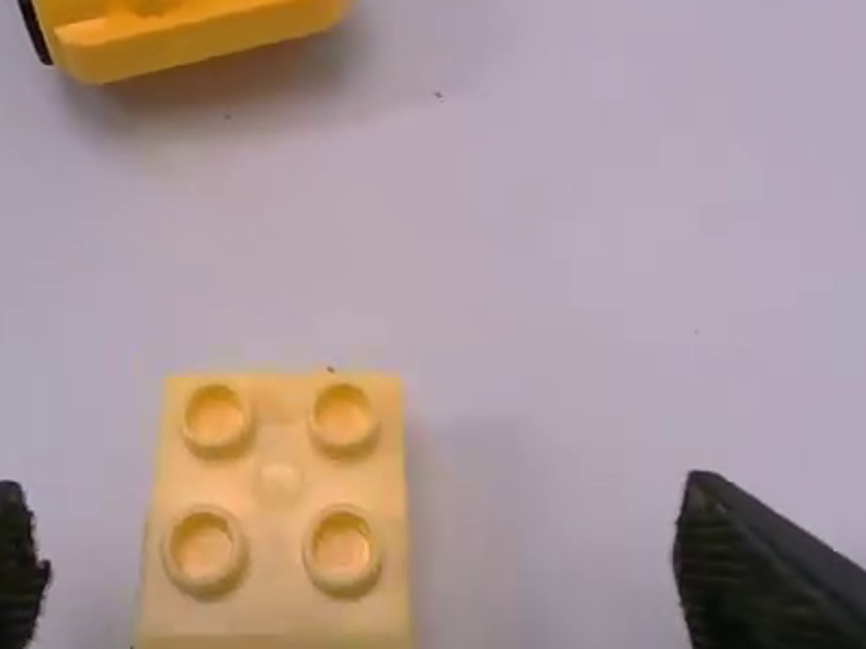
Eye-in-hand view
Fingertips to the block at (272, 621), what's the distance?
The straight-line distance between the gripper tips and the block at (272, 621) is 1.4 centimetres.
